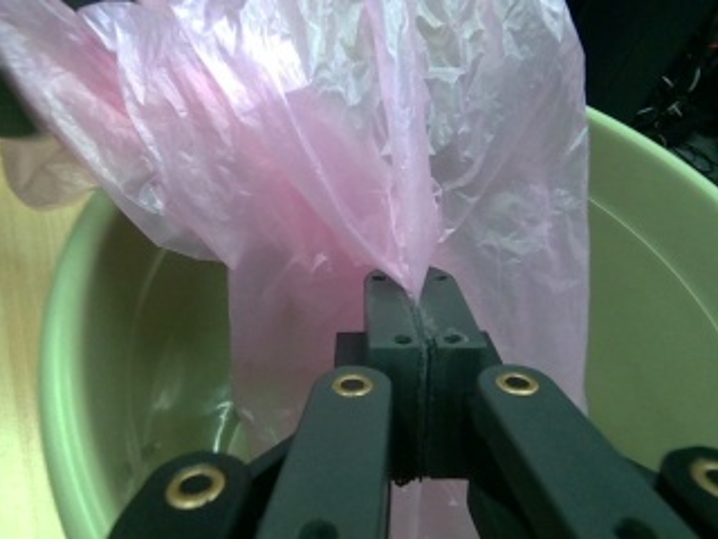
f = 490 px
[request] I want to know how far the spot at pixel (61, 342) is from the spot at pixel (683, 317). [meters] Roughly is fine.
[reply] Approximately 0.21 m.
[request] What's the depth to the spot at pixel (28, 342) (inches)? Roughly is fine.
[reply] I'd say 12 in.
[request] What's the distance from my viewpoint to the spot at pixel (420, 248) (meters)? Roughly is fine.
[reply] 0.11 m, roughly.
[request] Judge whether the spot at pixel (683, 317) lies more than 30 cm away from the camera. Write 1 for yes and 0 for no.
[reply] 0
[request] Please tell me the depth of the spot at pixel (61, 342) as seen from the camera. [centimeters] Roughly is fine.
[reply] Close to 11 cm.
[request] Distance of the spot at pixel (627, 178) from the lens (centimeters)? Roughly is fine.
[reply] Its depth is about 19 cm.
